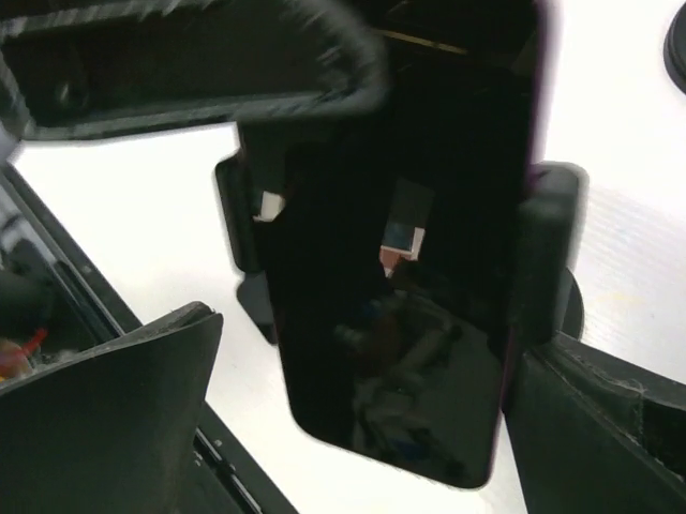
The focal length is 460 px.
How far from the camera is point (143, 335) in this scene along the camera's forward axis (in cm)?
10.8

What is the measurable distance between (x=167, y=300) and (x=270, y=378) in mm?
134

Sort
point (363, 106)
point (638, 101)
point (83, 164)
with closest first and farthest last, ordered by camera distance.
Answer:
point (363, 106)
point (638, 101)
point (83, 164)

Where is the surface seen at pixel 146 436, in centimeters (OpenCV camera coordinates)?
(-4.2, 3.9, 10.1)

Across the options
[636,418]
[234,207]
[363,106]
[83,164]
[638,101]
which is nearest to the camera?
[636,418]

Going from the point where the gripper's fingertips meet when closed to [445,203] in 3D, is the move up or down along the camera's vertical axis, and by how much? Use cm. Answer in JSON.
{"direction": "up", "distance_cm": 2.9}

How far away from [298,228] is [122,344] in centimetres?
4.9

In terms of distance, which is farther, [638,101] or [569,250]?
[638,101]

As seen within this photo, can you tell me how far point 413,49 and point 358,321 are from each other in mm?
70

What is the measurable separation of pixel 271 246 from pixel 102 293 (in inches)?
15.77

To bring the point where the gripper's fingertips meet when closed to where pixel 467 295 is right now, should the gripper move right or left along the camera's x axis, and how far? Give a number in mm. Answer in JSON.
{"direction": "right", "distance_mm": 27}

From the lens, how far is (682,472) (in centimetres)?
6.0

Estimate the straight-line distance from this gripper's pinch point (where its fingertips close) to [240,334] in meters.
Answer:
0.25

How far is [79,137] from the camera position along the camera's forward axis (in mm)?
105

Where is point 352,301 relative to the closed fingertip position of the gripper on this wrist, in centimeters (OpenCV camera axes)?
(0.0, -0.6, -2.5)

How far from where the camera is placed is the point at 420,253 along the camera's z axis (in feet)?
0.35

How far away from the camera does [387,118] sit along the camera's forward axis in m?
0.10

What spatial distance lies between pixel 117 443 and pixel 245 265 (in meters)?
0.06

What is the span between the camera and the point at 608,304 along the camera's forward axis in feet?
0.93

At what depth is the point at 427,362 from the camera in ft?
0.40

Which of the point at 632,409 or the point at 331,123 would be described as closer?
the point at 632,409

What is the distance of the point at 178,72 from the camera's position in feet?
0.33

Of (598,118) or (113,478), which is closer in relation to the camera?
(113,478)

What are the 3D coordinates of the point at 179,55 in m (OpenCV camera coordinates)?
(-0.035, -0.043, 0.099)

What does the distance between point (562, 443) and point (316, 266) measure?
0.230 feet

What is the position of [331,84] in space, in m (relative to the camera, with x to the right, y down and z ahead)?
(-0.002, -0.034, 0.091)

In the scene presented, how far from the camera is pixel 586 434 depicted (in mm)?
84
